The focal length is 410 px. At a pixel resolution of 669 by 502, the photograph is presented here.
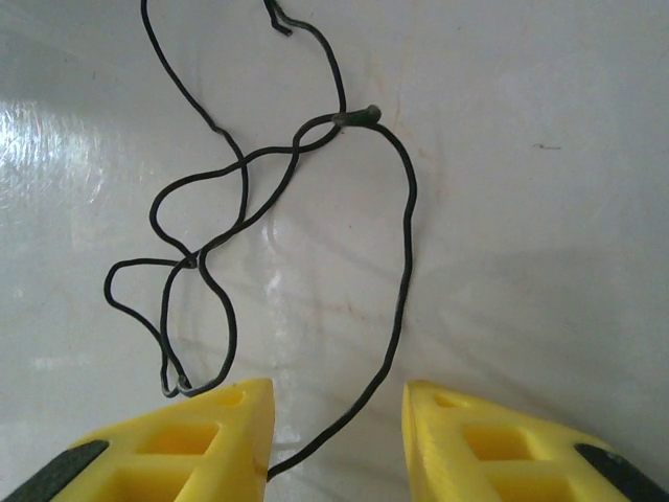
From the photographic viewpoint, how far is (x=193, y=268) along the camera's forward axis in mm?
128

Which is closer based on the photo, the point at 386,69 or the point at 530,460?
the point at 530,460

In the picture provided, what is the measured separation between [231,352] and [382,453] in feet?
0.155

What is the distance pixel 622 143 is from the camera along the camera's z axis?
84 millimetres

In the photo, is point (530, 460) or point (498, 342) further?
point (498, 342)

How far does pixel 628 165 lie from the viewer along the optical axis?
0.272 ft

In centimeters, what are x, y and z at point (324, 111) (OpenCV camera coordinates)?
(-0.2, -3.9, 11.4)

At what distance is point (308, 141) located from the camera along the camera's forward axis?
11.6 centimetres

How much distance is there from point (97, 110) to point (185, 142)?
5.1 centimetres

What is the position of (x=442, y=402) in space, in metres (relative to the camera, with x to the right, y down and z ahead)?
(0.022, 0.030, 0.080)

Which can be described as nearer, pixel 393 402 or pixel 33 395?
pixel 393 402

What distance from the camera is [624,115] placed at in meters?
0.084

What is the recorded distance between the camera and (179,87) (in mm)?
137

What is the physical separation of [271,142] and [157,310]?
6.5 centimetres

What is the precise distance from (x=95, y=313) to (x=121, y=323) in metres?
0.014

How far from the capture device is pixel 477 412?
0.074 m

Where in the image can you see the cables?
[406, 230]

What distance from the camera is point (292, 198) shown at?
0.116 meters
